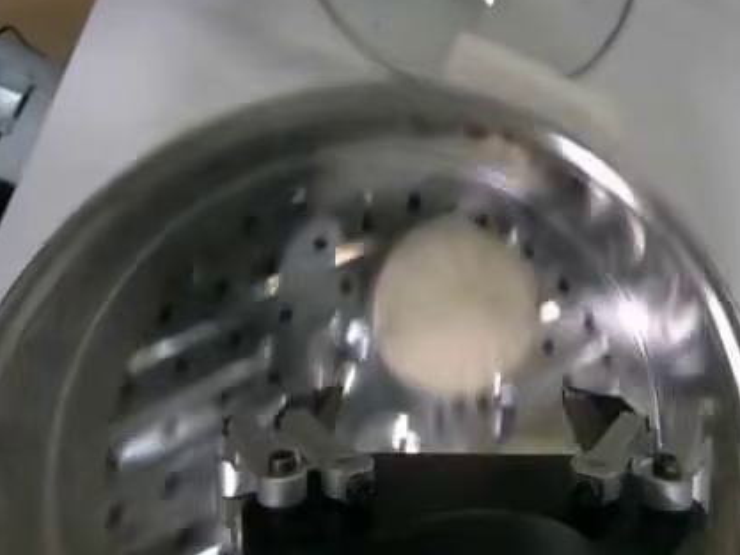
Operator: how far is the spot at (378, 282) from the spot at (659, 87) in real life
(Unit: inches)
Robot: Approximately 13.5 in.
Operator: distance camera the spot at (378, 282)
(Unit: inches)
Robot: The spot at (378, 282) sits about 10.9 in away.
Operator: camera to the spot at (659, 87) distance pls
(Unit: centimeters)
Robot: I'd estimate 46.1 cm.
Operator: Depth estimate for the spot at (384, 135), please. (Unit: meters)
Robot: Looks like 0.256 m.
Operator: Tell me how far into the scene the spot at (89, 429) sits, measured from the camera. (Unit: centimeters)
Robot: 25.3 cm, roughly.
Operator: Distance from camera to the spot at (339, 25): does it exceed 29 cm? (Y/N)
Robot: Y.
